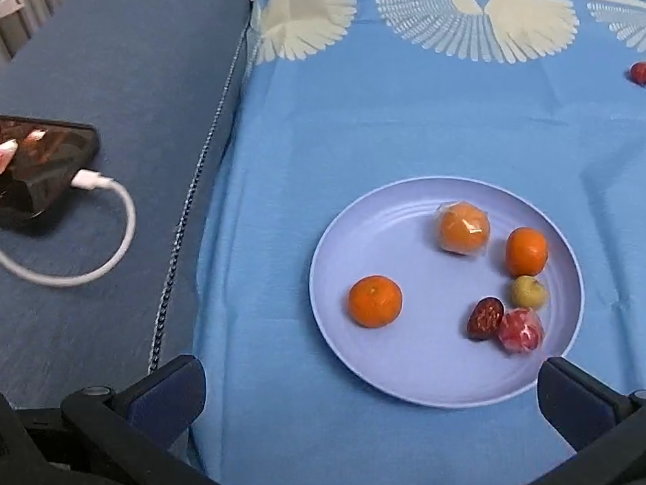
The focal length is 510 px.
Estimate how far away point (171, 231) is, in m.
0.351
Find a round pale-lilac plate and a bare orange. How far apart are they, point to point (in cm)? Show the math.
Round pale-lilac plate: at (422, 359), depth ≈ 34.3 cm
Bare orange: at (373, 297), depth ≈ 34.6 cm
Gap in the image plane ≈ 5.4 cm
Depth gap = 34.6 − 34.3 = 0.3 cm
Straight-line distance = √(gap in the image plane² + depth gap²) = √(5.4² + 0.3²) = 5.4 cm
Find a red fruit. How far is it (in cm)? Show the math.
Position in the image: (521, 328)
Edges: (520, 308), (520, 353)
Apparent size = 353 − 308 = 45 px
True size ≈ 3.0 cm
Depth = focal length × true size / apparent size = 510 × 3.0 / 45 = 34.0 cm
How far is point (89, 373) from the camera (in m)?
0.236
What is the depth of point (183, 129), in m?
0.385
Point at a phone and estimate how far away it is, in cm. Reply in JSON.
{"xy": [2, 170], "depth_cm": 23.6}
